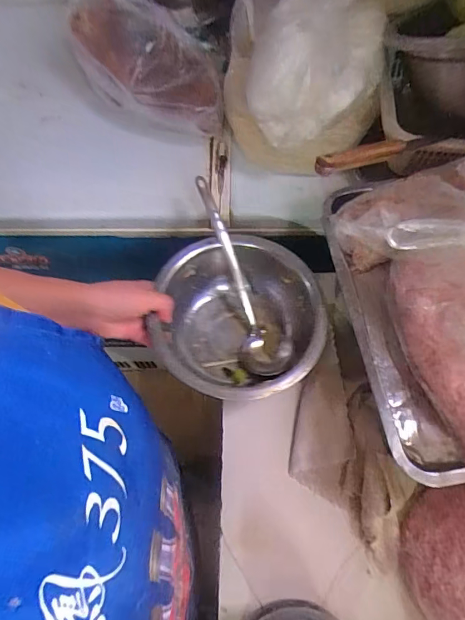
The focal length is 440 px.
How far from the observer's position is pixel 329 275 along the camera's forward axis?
2.254 ft

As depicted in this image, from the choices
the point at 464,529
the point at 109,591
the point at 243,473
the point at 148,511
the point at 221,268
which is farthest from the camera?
the point at 221,268

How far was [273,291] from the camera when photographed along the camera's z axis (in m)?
0.643

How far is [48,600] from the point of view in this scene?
206 millimetres

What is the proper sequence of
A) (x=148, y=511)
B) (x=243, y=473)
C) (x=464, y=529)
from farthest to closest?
(x=243, y=473) > (x=464, y=529) > (x=148, y=511)

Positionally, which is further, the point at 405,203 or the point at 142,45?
the point at 142,45

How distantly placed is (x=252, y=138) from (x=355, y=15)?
0.200 metres

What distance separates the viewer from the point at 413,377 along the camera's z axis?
1.729 ft

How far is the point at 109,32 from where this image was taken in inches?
27.89

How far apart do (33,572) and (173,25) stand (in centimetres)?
75.7

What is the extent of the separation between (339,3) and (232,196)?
0.297 meters

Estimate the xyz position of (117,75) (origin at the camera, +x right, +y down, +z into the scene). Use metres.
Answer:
(-0.177, -0.358, 0.679)

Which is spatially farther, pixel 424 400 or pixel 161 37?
pixel 161 37

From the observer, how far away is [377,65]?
62.1cm

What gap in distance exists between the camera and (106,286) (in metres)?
0.530

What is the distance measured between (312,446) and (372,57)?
0.536m

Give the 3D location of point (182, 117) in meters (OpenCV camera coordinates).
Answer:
(-0.077, -0.294, 0.676)

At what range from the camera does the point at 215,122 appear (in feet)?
2.166

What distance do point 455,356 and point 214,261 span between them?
0.325 meters

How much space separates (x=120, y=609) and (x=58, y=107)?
0.841 metres

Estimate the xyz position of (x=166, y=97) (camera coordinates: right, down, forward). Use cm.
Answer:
(-9.9, -31.7, 66.1)

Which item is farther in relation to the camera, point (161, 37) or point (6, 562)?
point (161, 37)

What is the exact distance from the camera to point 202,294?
2.157ft
